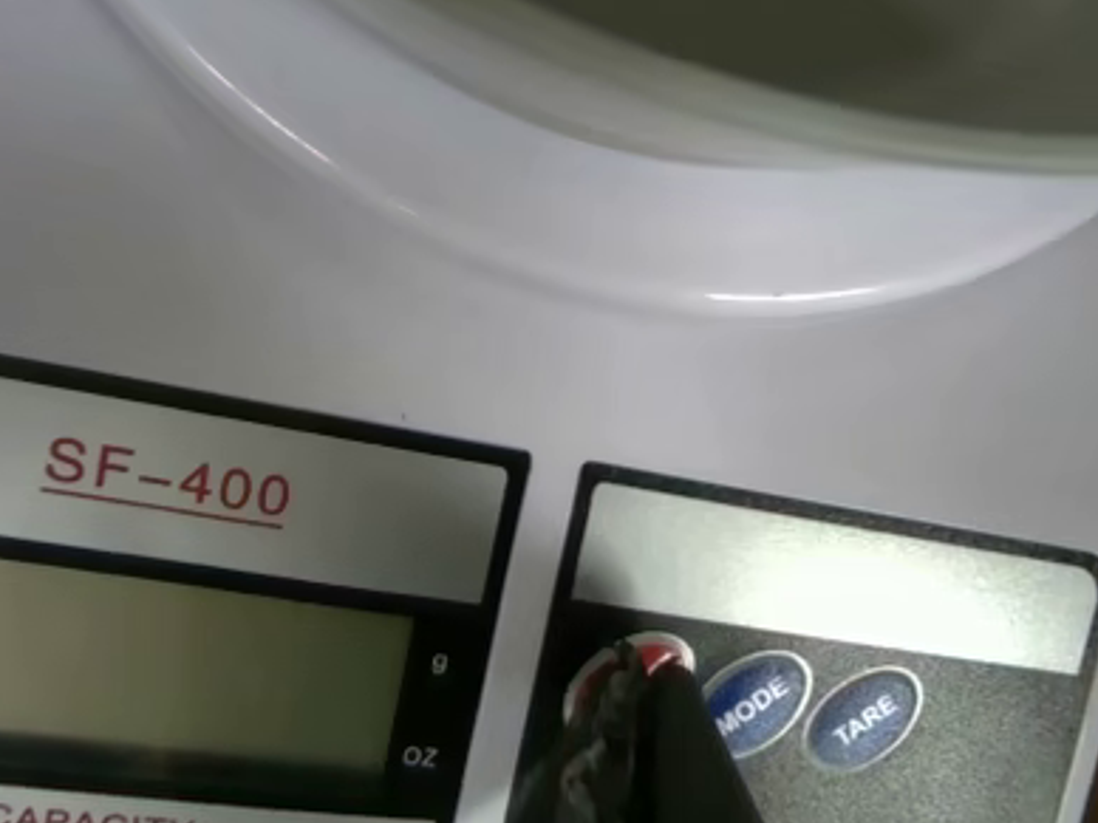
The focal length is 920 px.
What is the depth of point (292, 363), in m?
0.09
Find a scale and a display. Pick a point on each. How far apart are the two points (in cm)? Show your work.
Scale: pixel (253, 459), depth ~ 9.2 cm
Display: pixel (26, 651), depth ~ 9.0 cm
Offset across the image ~ 2.9 cm
Depth offset = 9.2 - 9.0 = 0.2 cm
Distance = sqrt(offset across the image**2 + depth offset**2) = sqrt(2.9**2 + 0.2**2) = 2.9 cm
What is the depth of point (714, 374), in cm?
10.0
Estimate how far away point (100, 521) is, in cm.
9.0
